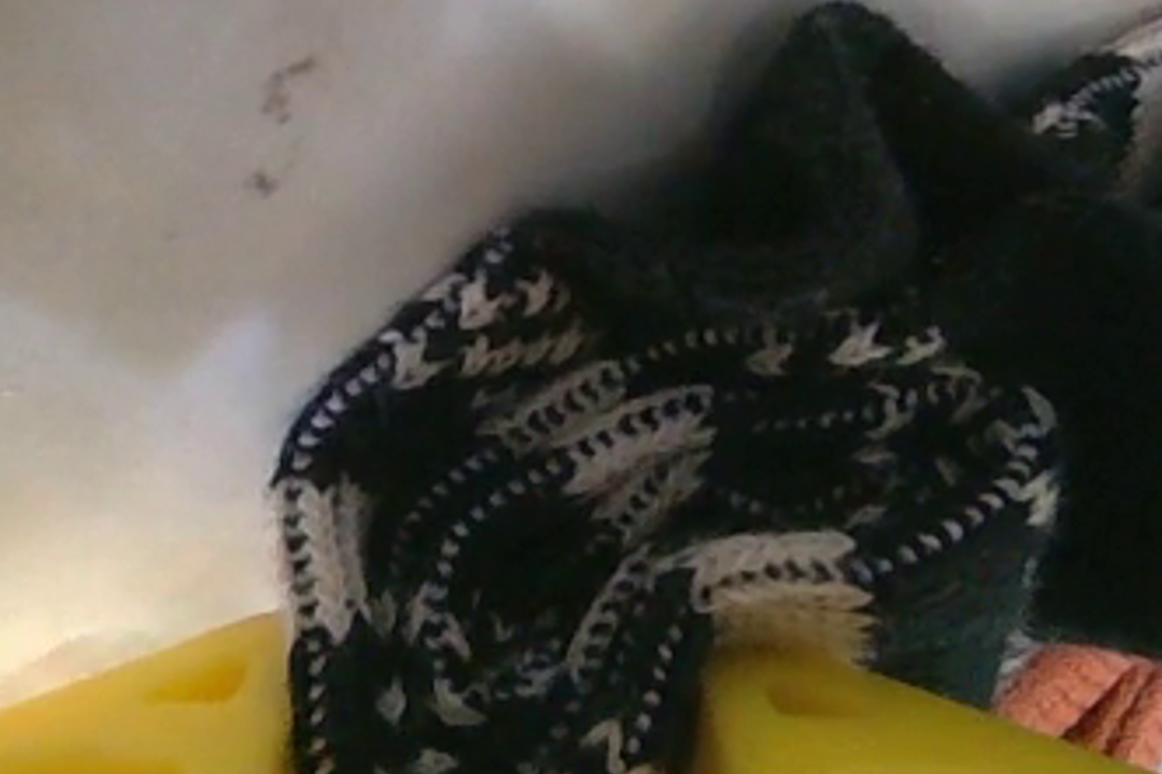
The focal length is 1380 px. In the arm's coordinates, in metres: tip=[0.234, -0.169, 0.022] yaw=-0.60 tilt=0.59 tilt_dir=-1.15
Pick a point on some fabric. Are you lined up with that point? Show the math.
Fabric: pixel (904, 401)
Going straight down, the gripper lands at: (507, 689)
Gap right in the image ≈ 0.023 m
Gap up in the image ≈ 0.024 m
Image right, in the arm's axes = (cos(yaw), sin(yaw)) = (cos(-0.60), sin(-0.60)) = (0.825, -0.565)
Image up, in the arm's axes = (-sin(yaw), cos(yaw)) = (0.565, 0.825)
Move = gap right × image right + gap up × image up = 0.023 × (0.825, -0.565) + 0.024 × (0.565, 0.825) = (0.033, 0.007) m
Goal = tip + move = (0.234, -0.169) + (0.033, 0.007) = (0.267, -0.162) m
Length of the move = √(0.033² + 0.007²) = 0.034 m
Lined up (within 0.02 m)? 0.034 ≥ 0.02, so no
